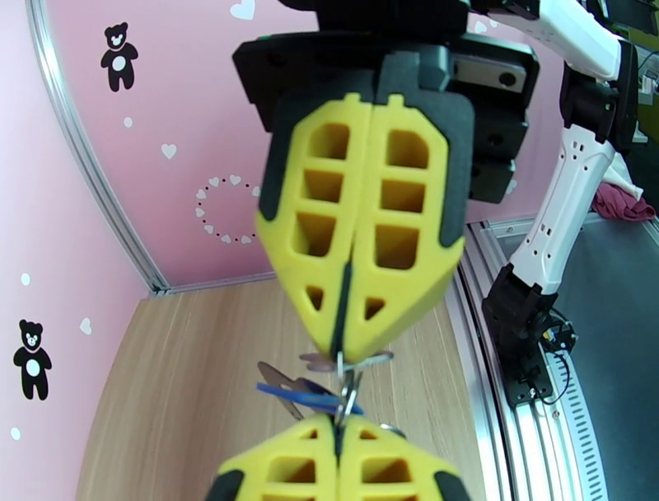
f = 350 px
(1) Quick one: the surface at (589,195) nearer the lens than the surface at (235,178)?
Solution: Yes.
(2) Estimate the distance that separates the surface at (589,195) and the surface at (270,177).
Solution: 37.3 cm.
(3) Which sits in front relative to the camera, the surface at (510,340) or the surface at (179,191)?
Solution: The surface at (510,340).
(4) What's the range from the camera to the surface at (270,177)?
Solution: 8.9 cm.
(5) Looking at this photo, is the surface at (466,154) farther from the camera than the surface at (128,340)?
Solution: No.
